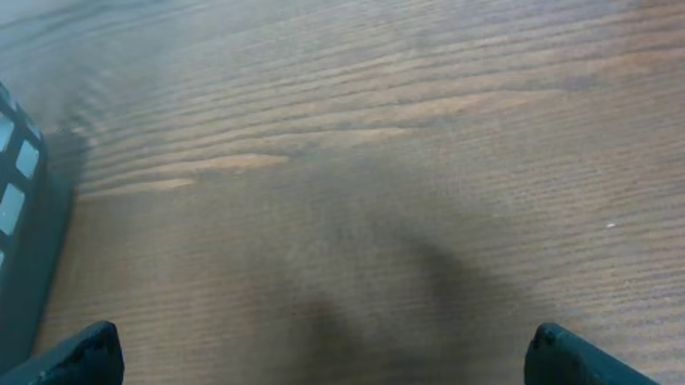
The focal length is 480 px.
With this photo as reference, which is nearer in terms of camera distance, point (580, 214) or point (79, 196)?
point (580, 214)

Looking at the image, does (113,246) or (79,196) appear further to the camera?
(79,196)

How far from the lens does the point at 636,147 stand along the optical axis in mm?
240

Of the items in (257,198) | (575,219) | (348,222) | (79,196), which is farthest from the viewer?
(79,196)

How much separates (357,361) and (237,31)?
0.266m

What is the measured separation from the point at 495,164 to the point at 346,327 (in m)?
0.112

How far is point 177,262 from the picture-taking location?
25.8 centimetres

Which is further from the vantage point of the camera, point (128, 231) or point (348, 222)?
point (128, 231)

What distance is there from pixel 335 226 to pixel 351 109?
0.082m

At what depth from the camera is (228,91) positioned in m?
0.329

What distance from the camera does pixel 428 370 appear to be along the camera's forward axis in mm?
202

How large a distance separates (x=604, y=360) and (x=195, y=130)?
281 millimetres

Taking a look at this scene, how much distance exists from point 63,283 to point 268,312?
0.128m

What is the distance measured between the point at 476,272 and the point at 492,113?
3.79 inches

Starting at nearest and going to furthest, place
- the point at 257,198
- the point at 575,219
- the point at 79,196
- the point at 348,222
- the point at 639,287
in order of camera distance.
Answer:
the point at 639,287 < the point at 575,219 < the point at 348,222 < the point at 257,198 < the point at 79,196

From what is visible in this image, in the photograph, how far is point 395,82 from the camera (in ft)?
0.984

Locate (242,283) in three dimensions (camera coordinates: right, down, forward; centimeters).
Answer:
(-5.0, 4.6, 24.3)

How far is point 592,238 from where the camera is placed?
21.9 centimetres

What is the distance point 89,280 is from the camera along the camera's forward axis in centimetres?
26.3

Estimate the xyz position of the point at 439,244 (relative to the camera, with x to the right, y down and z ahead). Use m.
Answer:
(0.046, 0.025, 0.233)

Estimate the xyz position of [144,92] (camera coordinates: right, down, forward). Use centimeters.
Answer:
(-14.6, -7.4, 34.7)

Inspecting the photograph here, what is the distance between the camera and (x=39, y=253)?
0.255 metres

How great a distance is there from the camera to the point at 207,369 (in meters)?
0.221
